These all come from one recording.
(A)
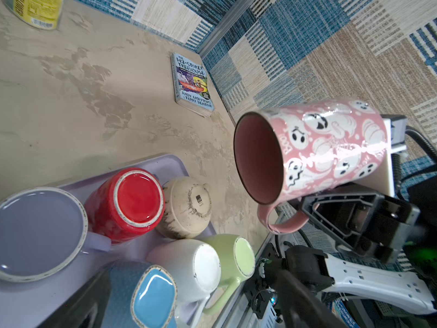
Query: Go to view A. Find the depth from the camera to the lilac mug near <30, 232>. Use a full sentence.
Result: Along the camera's viewing axis, the lilac mug near <30, 232> is 0.14 metres out.
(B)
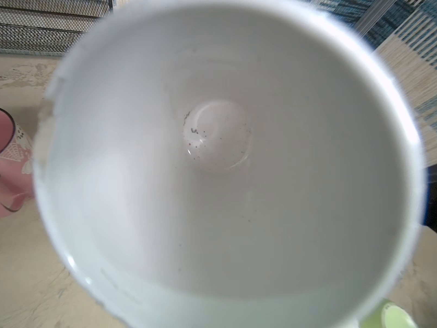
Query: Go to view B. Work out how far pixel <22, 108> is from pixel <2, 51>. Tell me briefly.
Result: The 3D distance between pixel <22, 108> and pixel <2, 51> comes to 0.17 metres.
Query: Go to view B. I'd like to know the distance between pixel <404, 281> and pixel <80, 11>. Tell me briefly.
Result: Pixel <404, 281> and pixel <80, 11> sit about 0.88 metres from each other.
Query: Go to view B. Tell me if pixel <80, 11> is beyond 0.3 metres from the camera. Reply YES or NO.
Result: YES
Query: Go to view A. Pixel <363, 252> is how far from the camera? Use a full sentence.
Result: The estimated depth of pixel <363, 252> from the camera is 0.22 metres.
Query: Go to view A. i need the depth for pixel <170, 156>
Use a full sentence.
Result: As far as I can tell, pixel <170, 156> is 0.41 metres from the camera.
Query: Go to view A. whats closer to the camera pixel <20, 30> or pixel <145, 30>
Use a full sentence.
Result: Pixel <20, 30> and pixel <145, 30> differ in depth, and the closer of them is pixel <20, 30>.
